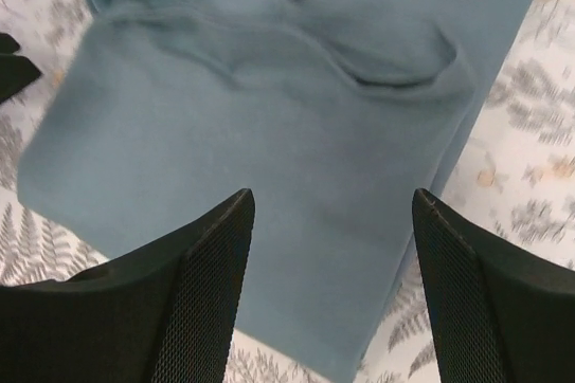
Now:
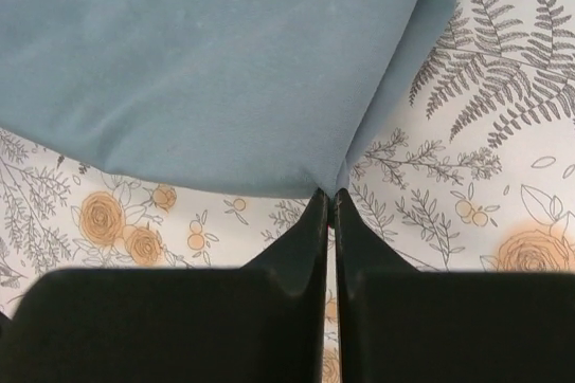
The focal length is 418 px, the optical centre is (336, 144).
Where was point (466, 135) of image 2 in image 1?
[424, 374]
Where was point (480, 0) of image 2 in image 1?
hidden
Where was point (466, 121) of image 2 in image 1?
[425, 360]
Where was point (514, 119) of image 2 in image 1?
hidden
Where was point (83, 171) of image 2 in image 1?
hidden
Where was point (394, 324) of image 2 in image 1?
on the gripper
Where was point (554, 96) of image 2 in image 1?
hidden
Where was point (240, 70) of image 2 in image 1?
hidden
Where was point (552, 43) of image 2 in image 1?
hidden
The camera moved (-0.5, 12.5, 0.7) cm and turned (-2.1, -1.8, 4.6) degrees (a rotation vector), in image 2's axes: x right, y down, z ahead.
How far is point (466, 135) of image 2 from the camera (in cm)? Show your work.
Same point in image 1: (424, 374)
Lens distortion: small
Without the rotation = (424, 374) rotated by (2.1, 1.8, -4.6) degrees = (453, 348)
Shift in y = 348 - 135 = 213 px
Pixels from centre = 348 - 144 = 204 px
Depth = (focal length * move down - pixels from centre * move ahead) / shift = (418 * 12.5 - 204 * 0.7) / 213 = (5225 - 142.8) / 213 = 5082.2 / 213 = 23.9 cm
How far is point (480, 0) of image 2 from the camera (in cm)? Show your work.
Same point in image 1: hidden, so can't triangulate
Depth by eye ≈ 23.4 cm
